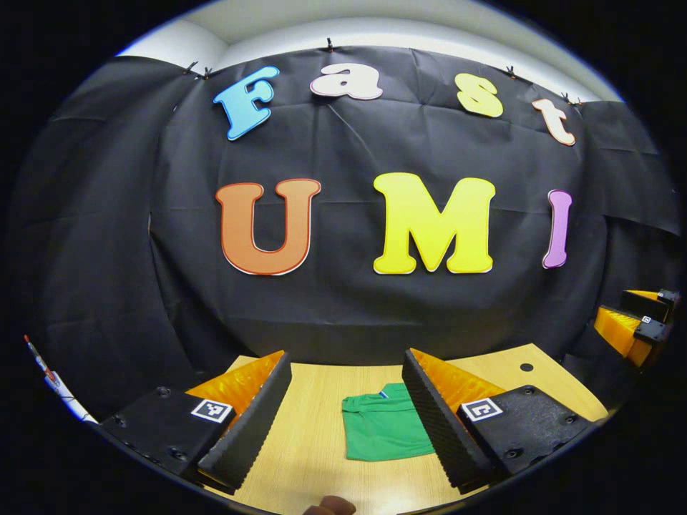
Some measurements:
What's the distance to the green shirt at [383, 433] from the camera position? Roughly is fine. 35 cm
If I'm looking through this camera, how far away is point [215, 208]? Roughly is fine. 59 cm
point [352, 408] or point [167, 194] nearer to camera point [352, 408]
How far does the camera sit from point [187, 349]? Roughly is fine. 62 cm
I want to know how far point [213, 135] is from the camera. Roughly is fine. 55 cm
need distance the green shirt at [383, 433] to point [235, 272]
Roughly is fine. 60 cm
